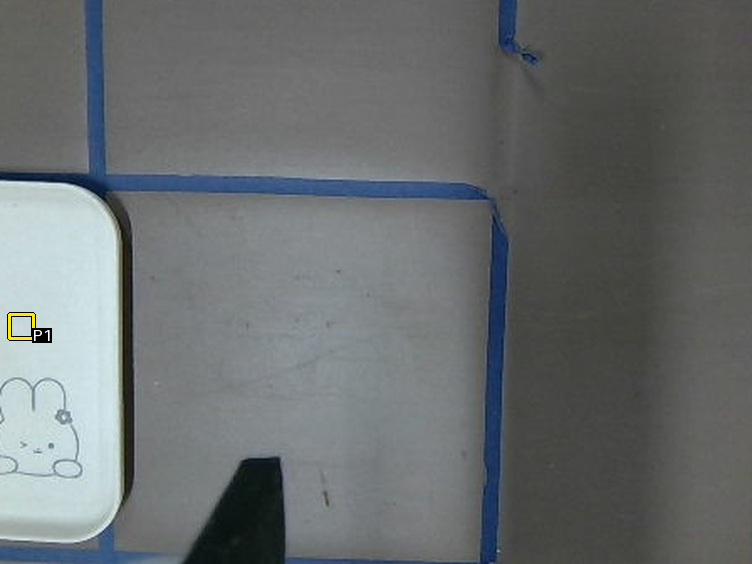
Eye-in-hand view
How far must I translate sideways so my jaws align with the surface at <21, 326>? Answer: Maybe 287 mm to the left.
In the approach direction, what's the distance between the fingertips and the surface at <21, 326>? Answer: Something like 306 mm.
